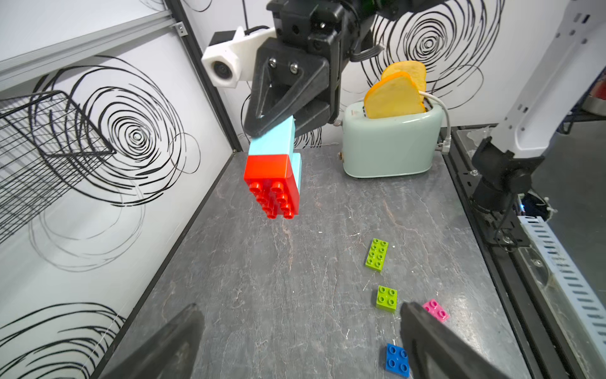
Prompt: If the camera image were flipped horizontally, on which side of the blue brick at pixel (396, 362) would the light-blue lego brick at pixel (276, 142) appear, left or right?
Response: right

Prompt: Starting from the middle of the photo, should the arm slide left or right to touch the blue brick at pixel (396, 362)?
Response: right

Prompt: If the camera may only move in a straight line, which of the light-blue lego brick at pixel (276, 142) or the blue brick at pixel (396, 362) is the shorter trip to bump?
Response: the light-blue lego brick

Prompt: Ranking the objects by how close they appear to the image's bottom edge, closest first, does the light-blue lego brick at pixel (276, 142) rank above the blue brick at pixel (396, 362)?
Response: no

